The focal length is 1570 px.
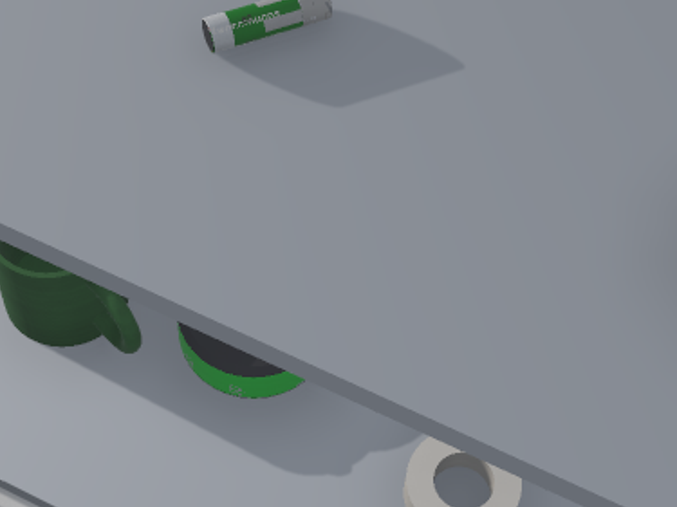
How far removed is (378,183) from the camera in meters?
0.587

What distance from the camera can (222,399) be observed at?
0.864 meters

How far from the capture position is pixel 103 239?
1.871ft

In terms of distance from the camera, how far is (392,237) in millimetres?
575

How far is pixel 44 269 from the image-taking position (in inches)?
35.29

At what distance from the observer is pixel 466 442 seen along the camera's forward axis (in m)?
0.542

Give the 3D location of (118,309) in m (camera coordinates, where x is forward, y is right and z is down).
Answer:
(0.816, -0.114, 0.029)

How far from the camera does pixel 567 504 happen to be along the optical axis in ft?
2.759

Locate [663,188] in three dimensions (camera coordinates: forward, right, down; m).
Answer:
(0.590, 0.122, -0.024)

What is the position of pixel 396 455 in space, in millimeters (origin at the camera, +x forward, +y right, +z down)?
(851, 31, 109)

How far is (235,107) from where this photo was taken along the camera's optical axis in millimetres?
602

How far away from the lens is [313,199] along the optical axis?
0.582m
